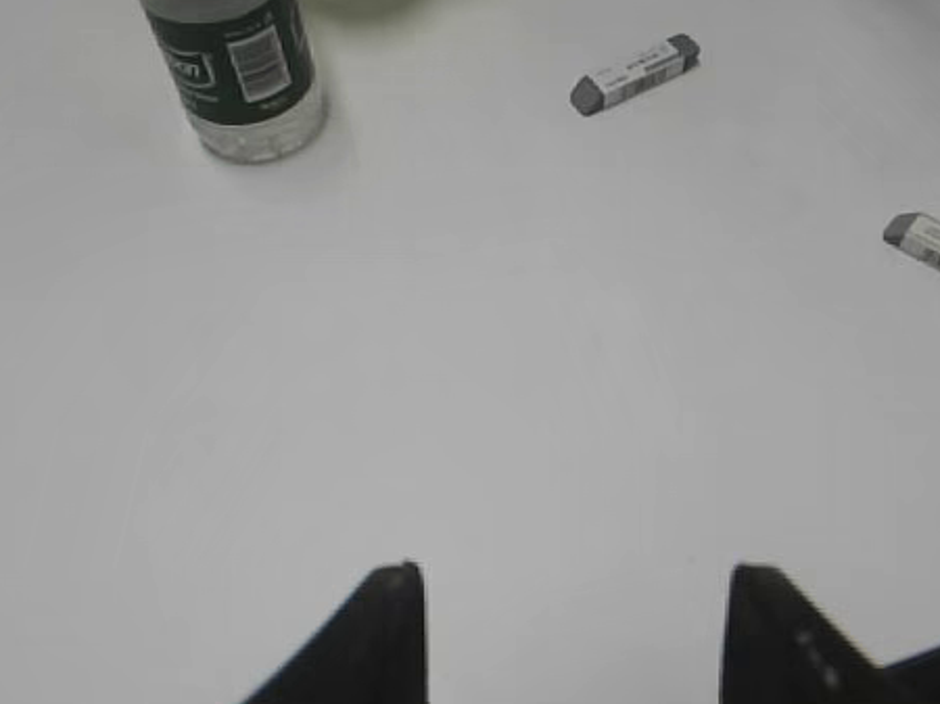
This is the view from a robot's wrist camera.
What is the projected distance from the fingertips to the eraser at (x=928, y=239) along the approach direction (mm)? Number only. 308
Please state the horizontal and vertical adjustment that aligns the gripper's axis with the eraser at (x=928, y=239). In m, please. 0.148 to the right, 0.030 down
